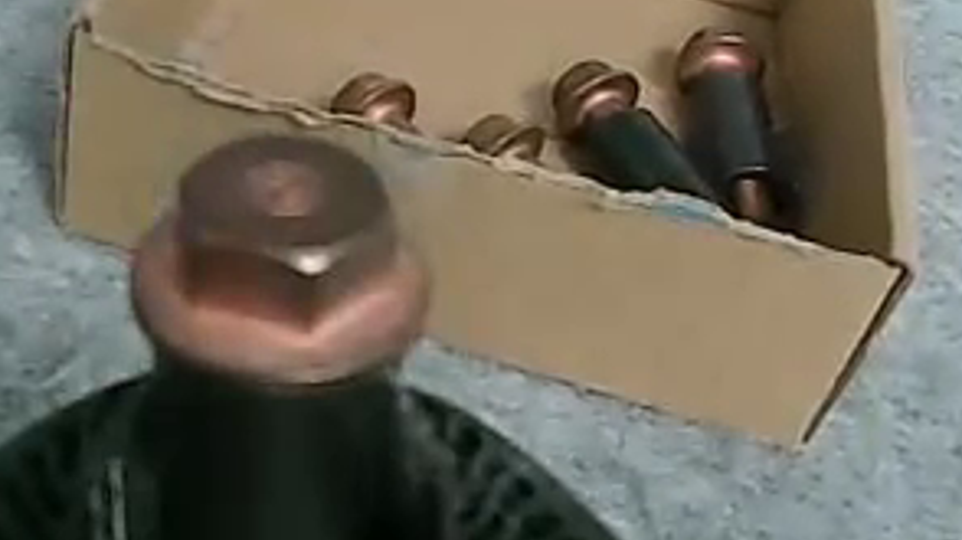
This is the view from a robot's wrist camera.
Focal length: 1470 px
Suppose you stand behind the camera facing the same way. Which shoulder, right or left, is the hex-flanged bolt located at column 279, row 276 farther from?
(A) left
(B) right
B
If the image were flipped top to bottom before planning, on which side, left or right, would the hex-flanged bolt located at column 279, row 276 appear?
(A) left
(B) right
A
